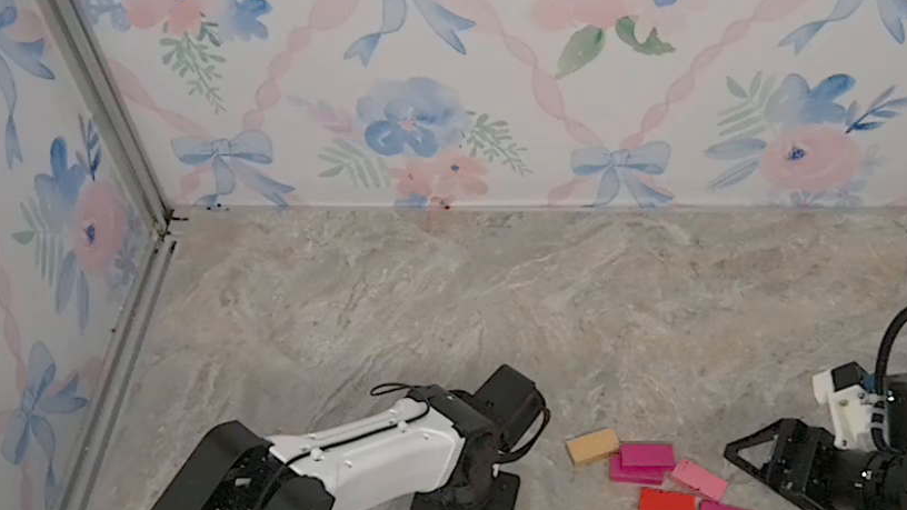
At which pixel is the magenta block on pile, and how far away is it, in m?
(649, 462), 0.963 m
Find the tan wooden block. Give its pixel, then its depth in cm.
(588, 447), 98.6 cm
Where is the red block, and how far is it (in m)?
(659, 503), 0.946 m
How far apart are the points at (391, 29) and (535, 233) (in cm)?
35.1
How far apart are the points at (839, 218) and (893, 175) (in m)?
0.099
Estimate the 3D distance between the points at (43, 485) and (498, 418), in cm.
59.8
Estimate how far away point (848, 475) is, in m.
0.727
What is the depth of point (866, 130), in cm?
116.6
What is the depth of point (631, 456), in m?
0.973
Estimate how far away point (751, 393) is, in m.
1.045
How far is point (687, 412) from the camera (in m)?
1.023
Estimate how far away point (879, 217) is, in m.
1.240
